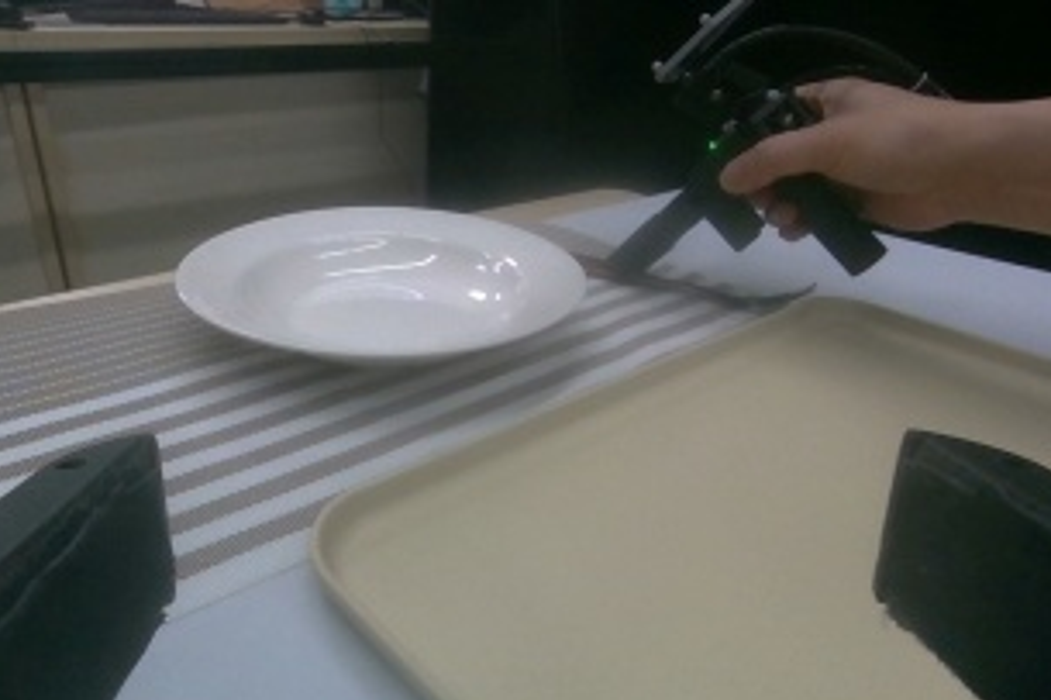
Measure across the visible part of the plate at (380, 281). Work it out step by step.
Physical size ≈ 20.8 cm
Edge pixels: (177, 286), (587, 286)
Size in the image = 587 − 177 = 410 px
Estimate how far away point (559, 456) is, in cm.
30.5
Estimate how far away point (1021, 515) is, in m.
0.070
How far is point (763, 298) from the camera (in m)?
0.478
